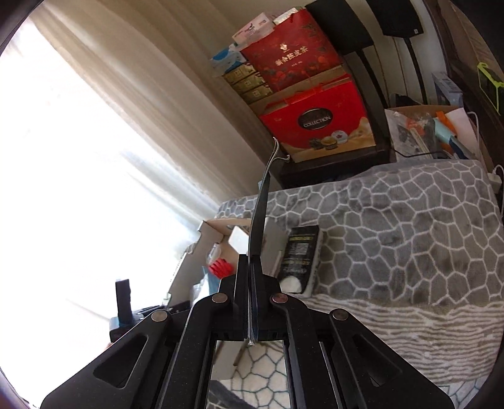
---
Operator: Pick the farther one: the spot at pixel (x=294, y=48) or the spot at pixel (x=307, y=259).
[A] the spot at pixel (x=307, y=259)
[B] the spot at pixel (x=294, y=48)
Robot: B
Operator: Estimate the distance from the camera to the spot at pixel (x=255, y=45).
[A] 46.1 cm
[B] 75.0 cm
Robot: A
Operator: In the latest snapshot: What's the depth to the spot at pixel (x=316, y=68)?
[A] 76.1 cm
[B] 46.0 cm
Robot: B
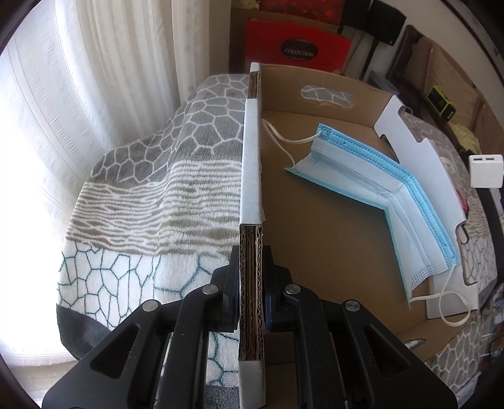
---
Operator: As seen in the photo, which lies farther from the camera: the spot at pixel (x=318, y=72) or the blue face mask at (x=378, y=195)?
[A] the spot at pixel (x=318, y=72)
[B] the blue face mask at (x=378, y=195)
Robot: A
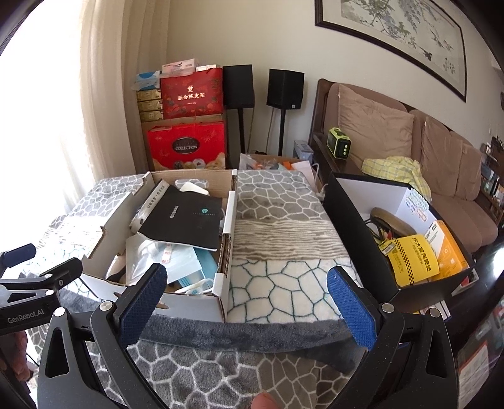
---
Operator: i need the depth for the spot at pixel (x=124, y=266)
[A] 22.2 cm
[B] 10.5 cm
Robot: A
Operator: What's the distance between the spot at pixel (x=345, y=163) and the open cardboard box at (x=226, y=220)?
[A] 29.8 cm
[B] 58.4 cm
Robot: B
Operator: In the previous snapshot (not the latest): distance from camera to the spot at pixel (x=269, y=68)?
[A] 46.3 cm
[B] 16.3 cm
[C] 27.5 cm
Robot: B
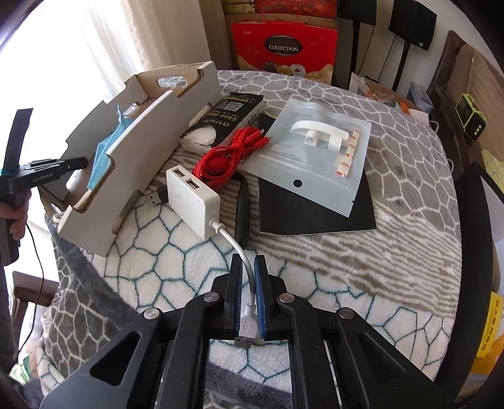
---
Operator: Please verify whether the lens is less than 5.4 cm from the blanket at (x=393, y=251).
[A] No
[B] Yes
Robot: A
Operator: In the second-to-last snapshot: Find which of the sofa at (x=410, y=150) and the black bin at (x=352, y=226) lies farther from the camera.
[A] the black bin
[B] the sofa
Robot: B
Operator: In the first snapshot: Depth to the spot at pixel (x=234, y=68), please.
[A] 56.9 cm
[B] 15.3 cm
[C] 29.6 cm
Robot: A
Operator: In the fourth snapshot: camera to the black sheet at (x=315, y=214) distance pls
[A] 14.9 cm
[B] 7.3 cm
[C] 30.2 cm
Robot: A
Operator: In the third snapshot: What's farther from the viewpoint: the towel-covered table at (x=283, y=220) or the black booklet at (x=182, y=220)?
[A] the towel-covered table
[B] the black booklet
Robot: A
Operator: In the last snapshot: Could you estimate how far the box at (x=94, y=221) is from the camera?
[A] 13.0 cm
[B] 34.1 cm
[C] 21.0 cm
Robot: A
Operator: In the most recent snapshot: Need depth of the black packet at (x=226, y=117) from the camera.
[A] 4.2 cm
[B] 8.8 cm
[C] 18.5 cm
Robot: C
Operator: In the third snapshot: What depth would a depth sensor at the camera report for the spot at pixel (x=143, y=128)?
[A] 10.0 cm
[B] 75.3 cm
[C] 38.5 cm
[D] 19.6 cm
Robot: B
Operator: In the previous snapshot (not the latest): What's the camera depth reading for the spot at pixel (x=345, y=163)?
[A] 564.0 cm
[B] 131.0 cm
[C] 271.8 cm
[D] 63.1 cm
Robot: D
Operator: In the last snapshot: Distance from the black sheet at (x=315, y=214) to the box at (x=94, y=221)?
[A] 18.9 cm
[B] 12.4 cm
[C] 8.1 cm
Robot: A
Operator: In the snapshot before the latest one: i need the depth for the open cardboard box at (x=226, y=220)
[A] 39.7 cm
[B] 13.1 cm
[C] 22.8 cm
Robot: C
